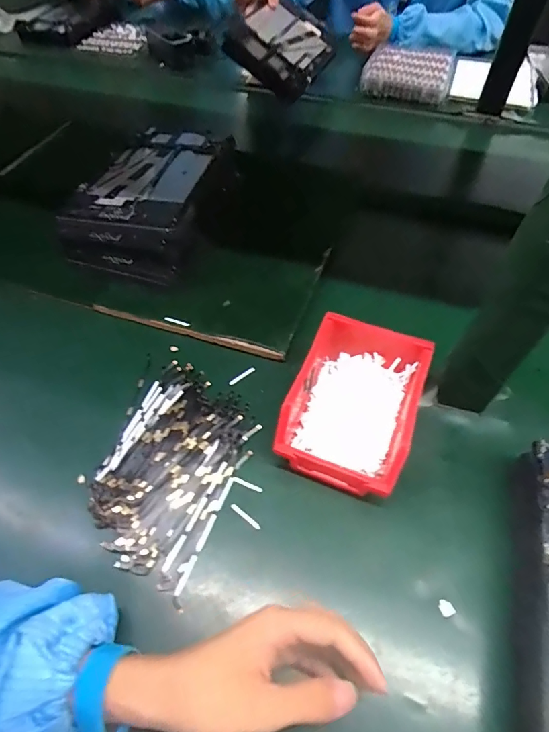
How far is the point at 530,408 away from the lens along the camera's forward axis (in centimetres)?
44.2

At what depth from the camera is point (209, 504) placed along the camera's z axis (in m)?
0.386

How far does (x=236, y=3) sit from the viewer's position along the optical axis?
2.813 ft

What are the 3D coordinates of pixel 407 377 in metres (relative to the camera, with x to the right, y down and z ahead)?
(0.130, 0.012, 0.426)

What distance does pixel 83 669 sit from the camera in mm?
256

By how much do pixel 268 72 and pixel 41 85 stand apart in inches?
19.45

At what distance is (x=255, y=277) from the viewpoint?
526 mm

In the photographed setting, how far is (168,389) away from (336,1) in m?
1.206

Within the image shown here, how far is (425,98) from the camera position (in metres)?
0.851

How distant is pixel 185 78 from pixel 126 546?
992 mm

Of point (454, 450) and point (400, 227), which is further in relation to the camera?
point (400, 227)

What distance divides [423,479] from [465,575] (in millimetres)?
83

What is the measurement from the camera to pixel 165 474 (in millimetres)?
396

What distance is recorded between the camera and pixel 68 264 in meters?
0.552

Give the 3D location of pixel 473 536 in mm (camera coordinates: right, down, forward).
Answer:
(168, 144, 367)

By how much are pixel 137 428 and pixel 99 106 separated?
0.825 meters

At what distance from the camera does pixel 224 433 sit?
42.2 cm

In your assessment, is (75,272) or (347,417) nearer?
(347,417)

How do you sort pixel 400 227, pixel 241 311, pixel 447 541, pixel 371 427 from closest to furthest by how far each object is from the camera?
1. pixel 447 541
2. pixel 371 427
3. pixel 241 311
4. pixel 400 227

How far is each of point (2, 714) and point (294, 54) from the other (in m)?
0.938

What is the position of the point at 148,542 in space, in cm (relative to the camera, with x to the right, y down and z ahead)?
(-10.6, 14.8, 36.4)

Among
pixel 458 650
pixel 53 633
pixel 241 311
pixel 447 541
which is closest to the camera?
pixel 53 633

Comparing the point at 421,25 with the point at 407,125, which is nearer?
the point at 407,125
